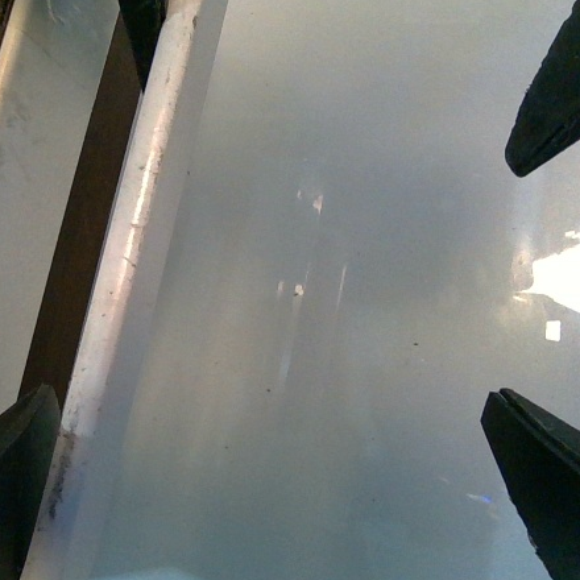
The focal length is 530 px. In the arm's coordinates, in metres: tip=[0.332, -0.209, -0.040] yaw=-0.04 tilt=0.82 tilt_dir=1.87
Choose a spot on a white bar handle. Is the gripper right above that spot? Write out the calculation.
White bar handle: pixel (136, 280)
Going straight down, the gripper lands at: (343, 421)
Offset right in the image ≈ -0.016 m
Offset up in the image ≈ 0.020 m
Image right, in the arm's axes = (cos(yaw), sin(yaw)) = (cos(-0.04), sin(-0.04)) = (0.999, -0.040)
Image up, in the arm's axes = (-sin(yaw), cos(yaw)) = (0.040, 0.999)
Move = offset right · image right + offset up · image up = -0.016 · (0.999, -0.040) + 0.020 · (0.040, 0.999) = (-0.015, 0.021) m
New position = tip + move = (0.332, -0.209) + (-0.015, 0.021) = (0.317, -0.188) m
Distance to move = √((-0.015)² + 0.021²) = 0.026 m
Lined up (within 0.02 m)? 0.026 ≥ 0.02, so no
